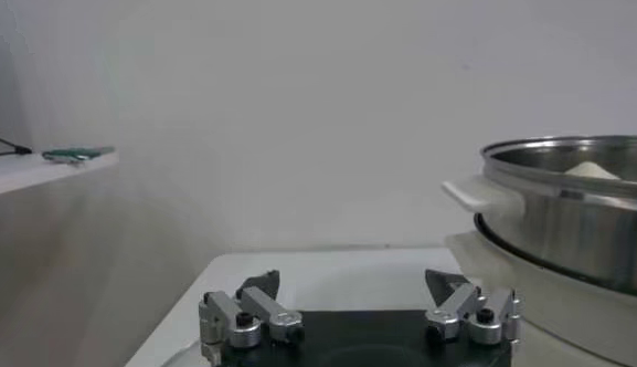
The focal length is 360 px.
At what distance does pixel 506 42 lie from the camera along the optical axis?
23.36 inches

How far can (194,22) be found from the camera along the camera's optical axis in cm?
62.7

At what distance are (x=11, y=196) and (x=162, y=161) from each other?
31.3 cm

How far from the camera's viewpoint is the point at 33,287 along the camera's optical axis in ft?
2.505

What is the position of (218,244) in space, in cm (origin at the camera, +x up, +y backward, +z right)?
(-12.0, -71.3, -19.5)

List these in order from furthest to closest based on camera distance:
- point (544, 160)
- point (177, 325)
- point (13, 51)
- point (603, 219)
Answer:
point (13, 51), point (177, 325), point (544, 160), point (603, 219)

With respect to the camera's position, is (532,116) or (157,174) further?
(157,174)

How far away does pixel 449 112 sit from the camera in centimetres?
62.5

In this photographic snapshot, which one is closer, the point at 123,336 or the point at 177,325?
the point at 177,325

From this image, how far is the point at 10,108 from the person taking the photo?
0.685m

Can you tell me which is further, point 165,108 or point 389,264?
point 165,108

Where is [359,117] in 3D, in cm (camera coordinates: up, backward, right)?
(11.5, -63.9, 7.3)

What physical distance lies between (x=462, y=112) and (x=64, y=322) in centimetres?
90.3

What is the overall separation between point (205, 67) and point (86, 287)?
20.19 inches

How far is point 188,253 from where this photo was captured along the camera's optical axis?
72.2cm

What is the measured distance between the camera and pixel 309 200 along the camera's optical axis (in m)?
0.680

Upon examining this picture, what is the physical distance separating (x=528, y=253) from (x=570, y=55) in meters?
0.492

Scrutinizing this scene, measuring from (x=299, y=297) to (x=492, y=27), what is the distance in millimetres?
534

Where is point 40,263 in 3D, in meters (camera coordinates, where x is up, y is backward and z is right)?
(-0.162, -0.750, -0.563)

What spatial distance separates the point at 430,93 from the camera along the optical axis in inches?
24.44

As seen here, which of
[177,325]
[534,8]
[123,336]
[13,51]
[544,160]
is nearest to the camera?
[544,160]

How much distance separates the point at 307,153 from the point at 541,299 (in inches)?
18.20

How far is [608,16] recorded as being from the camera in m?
0.573
